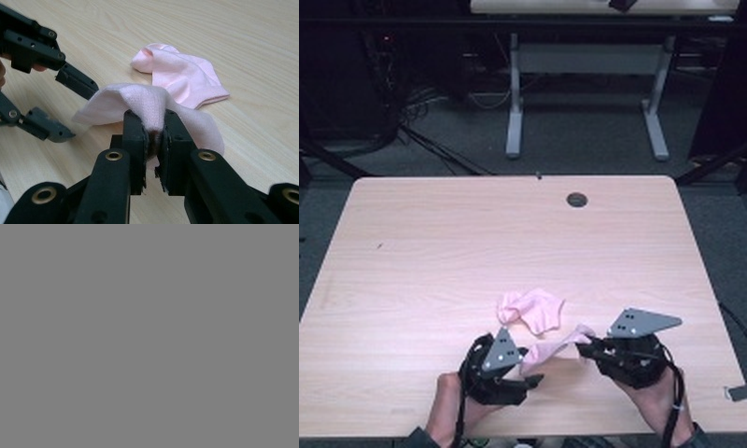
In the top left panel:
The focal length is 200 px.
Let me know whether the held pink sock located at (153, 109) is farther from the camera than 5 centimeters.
yes

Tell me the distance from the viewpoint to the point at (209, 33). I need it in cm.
about 31.8 centimeters

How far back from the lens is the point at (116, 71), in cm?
about 27.3 centimeters

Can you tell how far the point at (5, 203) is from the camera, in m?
about 0.210 meters

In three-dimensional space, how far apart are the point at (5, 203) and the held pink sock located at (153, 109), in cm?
about 22.4 centimeters

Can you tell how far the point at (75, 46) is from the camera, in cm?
about 30.7 centimeters

